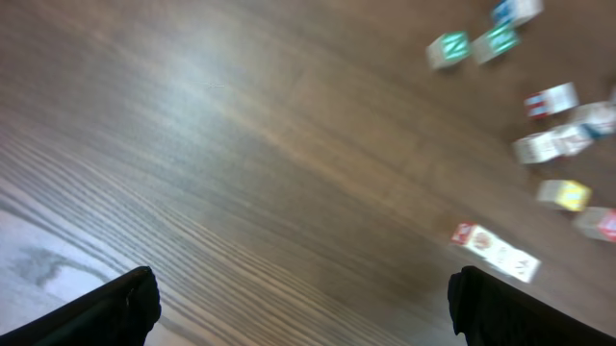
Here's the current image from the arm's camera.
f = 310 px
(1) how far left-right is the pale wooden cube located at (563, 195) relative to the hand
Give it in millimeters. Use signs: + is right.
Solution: 302
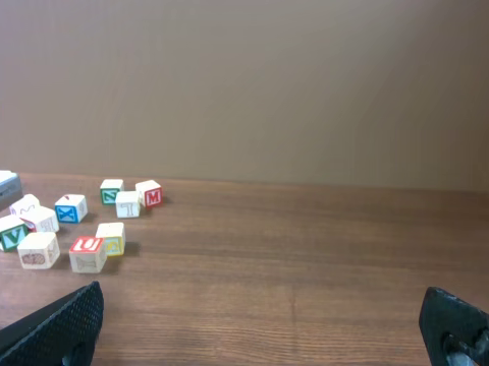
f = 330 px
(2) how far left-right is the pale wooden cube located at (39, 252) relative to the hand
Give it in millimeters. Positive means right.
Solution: -252
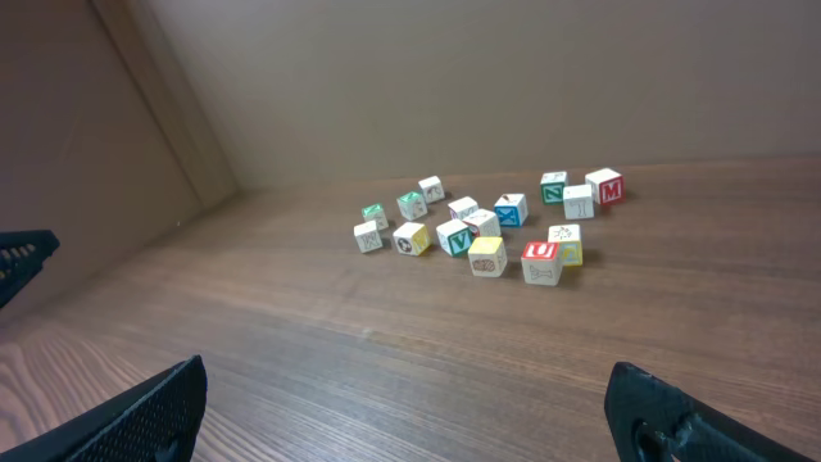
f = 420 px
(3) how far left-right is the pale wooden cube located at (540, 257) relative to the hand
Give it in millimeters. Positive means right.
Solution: 122
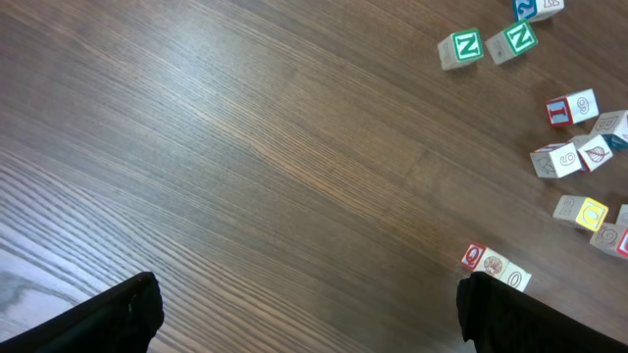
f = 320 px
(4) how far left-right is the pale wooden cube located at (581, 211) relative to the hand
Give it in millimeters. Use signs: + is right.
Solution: 287
